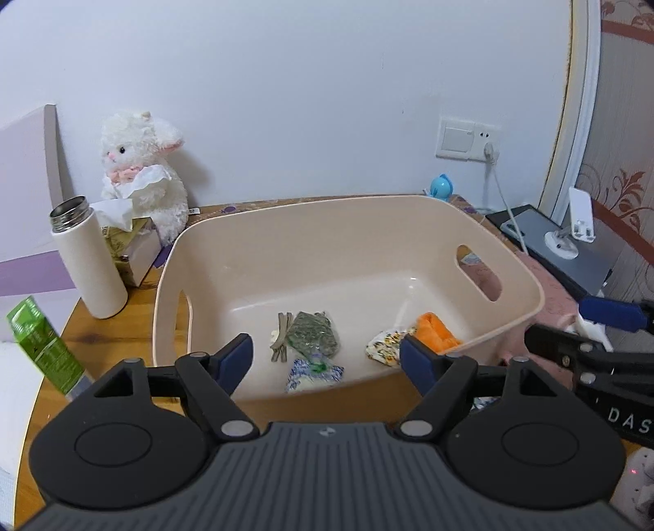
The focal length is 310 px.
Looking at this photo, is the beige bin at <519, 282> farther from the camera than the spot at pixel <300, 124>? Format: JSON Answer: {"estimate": false}
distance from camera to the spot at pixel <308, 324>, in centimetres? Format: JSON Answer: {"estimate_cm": 31.5}
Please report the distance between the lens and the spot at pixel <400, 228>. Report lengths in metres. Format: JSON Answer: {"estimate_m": 0.356}
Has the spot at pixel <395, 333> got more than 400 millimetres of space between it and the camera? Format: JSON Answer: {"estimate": false}
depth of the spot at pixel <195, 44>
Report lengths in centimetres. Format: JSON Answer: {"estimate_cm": 38.2}
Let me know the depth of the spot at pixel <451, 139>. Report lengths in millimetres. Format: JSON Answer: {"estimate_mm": 578}
